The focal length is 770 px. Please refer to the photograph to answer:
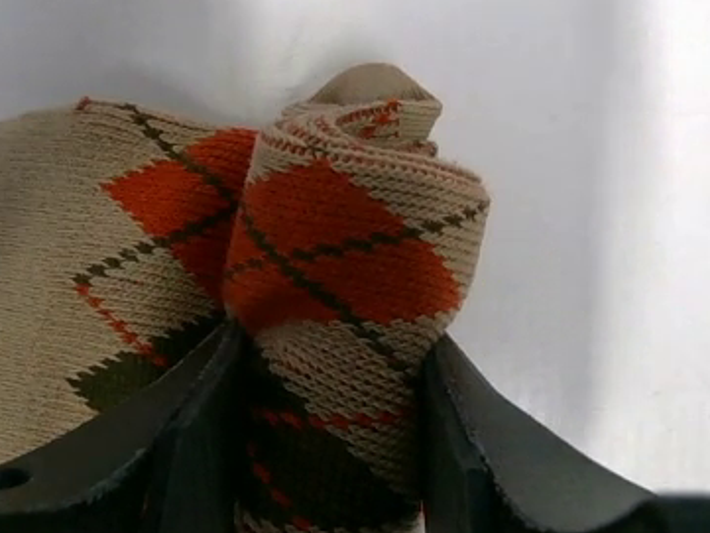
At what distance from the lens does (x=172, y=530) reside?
85 millimetres

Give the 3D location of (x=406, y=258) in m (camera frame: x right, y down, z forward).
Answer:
(0.008, -0.001, 0.123)

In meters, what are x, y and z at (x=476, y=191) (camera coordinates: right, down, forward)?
(0.021, -0.013, 0.129)

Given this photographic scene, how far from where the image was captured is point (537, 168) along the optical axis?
17.3 centimetres

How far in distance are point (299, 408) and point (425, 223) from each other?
0.036 metres

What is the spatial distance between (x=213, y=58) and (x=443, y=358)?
3.46 inches

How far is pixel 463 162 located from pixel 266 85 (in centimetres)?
4.7

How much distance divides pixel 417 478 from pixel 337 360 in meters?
0.025

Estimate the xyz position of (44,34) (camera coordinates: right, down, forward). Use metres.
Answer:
(-0.067, -0.050, 0.166)

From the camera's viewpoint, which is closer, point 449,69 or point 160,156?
point 160,156

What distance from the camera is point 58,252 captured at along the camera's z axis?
0.476 feet

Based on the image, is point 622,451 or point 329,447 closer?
point 329,447

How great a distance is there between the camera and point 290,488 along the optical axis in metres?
0.123

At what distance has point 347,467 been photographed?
12.2 centimetres

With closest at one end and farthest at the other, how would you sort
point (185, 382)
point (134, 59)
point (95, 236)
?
point (185, 382)
point (95, 236)
point (134, 59)

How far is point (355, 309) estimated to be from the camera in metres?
0.123

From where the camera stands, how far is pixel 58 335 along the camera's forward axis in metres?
0.145

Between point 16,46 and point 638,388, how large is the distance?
0.156 m

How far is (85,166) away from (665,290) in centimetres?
12.7

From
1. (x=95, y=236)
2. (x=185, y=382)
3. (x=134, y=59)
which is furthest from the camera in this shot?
(x=134, y=59)

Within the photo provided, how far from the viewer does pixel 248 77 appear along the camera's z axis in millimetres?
169

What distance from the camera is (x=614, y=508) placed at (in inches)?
2.67

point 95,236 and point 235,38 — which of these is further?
point 235,38
